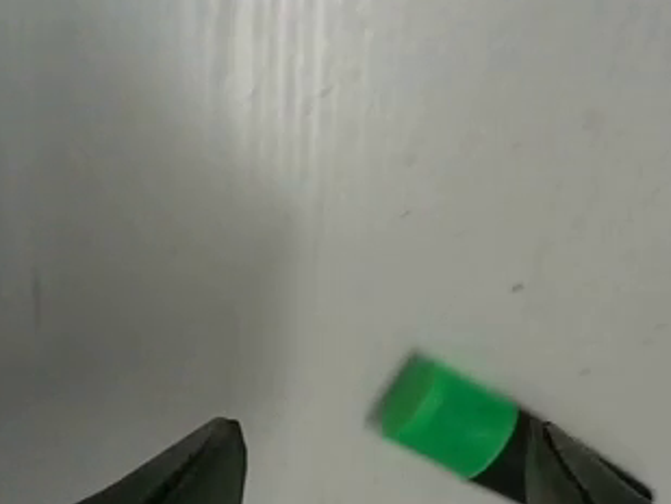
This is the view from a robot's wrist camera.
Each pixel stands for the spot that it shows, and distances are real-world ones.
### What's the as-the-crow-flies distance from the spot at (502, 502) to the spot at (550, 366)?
approximately 4.9 cm

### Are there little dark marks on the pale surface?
Yes, a few small specks.

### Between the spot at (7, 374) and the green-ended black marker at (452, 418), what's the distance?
approximately 11.5 cm

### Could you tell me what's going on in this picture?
A black object with a bright green end lies on a pale, slightly marked surface, with two dark gripper fingers reaching in from the bottom edge.

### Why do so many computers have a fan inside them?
The fan moves air over the hot parts so they don't overheat.

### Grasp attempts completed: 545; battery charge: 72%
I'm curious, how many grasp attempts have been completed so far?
545 grasp attempts

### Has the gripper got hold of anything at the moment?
It doesn't seem to be gripping anything, though its right finger overlaps the black part of the green-ended object.

